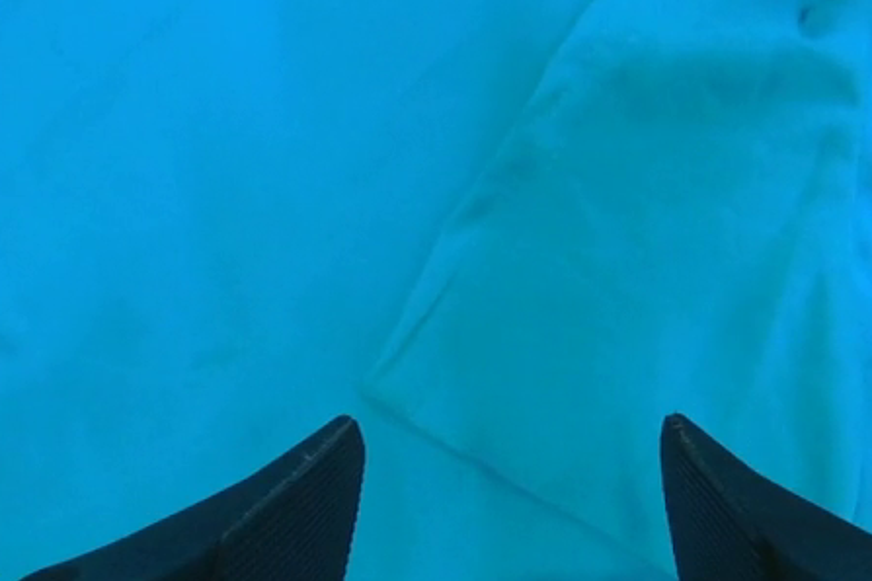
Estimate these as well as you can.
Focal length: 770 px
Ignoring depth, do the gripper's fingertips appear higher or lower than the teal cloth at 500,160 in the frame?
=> lower
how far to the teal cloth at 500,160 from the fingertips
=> 8.1 cm
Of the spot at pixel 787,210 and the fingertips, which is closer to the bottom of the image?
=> the fingertips
